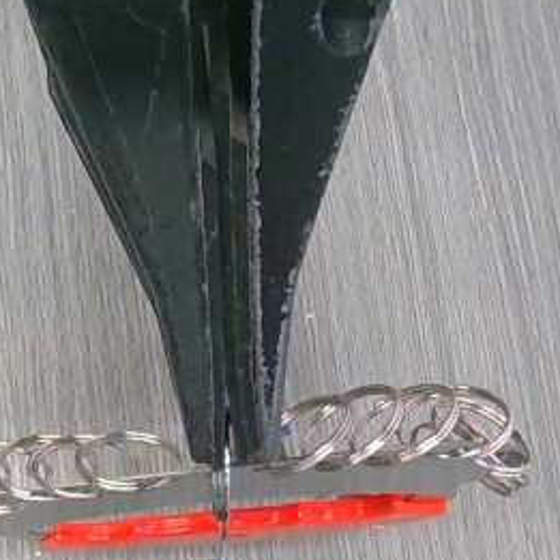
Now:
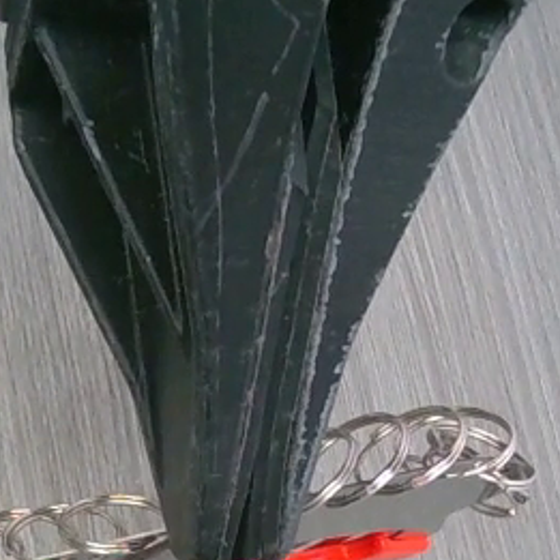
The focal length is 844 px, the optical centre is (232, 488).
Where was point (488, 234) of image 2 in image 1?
out of view
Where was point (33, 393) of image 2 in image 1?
[106, 351]
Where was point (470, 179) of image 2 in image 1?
out of view
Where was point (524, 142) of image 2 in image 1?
out of view
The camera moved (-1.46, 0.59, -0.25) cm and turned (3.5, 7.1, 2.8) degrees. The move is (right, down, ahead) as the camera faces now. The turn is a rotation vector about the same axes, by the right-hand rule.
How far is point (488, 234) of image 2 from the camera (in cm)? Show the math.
Same point in image 1: out of view, so can't triangulate
Depth ≈ 41.0 cm
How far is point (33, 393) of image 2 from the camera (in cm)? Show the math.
Same point in image 1: (106, 351)
Lens distortion: small
Corrected for the turn = (106, 351) rotated by (-3.5, -7.1, -2.8) degrees = (-8, 410)
Disparity in x = -8 - 33 = -41 px
Pixels from centre = -8 - 232 = -240 px
Depth = (focal length · move right - pixels from centre · move ahead) / disparity = (844 · (-1.46) - (-240) · (-0.25)) / (-41) = (-1232.24 - 60) / (-41) = -1292.24 / (-41) = 31.5 cm
